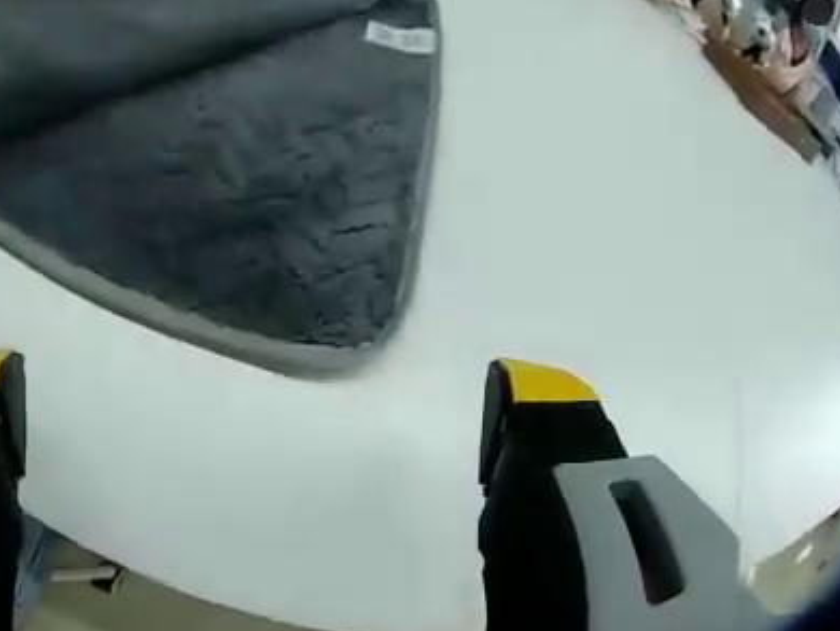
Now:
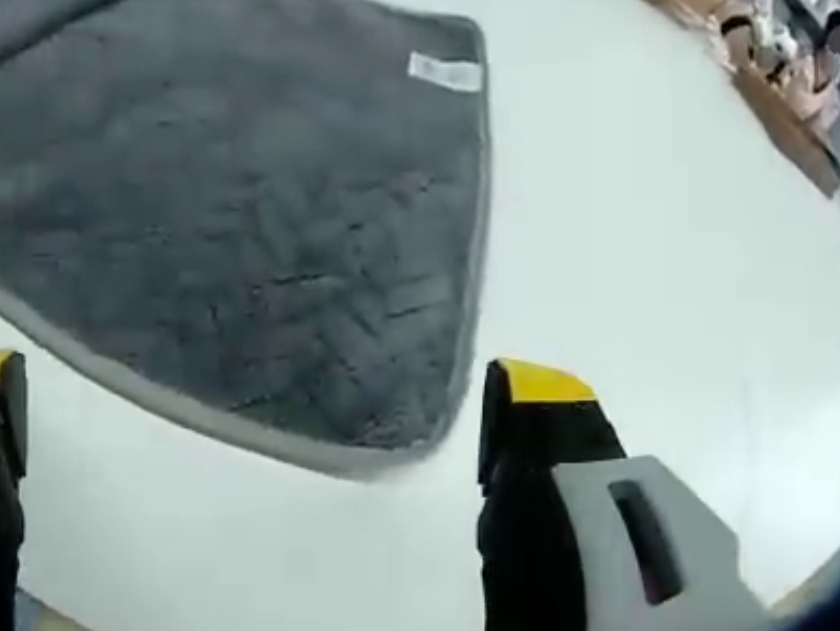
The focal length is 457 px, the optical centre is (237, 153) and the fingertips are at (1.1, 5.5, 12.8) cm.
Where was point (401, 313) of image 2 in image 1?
[348, 230]
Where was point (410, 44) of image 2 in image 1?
[368, 14]
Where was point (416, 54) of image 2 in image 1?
[374, 23]
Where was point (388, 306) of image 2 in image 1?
[335, 224]
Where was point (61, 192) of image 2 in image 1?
[47, 139]
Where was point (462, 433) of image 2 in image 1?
[408, 339]
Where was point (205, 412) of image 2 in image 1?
[168, 312]
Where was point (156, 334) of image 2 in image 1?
[125, 248]
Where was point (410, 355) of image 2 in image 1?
[357, 268]
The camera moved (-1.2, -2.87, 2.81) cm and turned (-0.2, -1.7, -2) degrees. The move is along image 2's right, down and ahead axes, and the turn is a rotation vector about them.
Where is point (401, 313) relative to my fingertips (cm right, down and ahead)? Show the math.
Match in image 1: (348, 230)
Lens distortion: too large to triangulate
Depth by eye ≈ 16.6 cm
Right of the camera ≈ 6.5 cm
Down from the camera ≈ 6.4 cm
From the fingertips = (right, down, depth) - fingertips = (6.5, 6.4, 16.6) - (1.1, 5.5, 12.8) = (5.4, 0.9, 3.8) cm
Between the fingers? no
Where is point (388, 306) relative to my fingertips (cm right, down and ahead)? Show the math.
Match in image 1: (335, 224)
Lens distortion: too large to triangulate
Depth by eye ≈ 16.7 cm
Right of the camera ≈ 6.0 cm
Down from the camera ≈ 6.1 cm
From the fingertips = (right, down, depth) - fingertips = (6.0, 6.1, 16.7) - (1.1, 5.5, 12.8) = (4.9, 0.6, 3.9) cm
Between the fingers? no
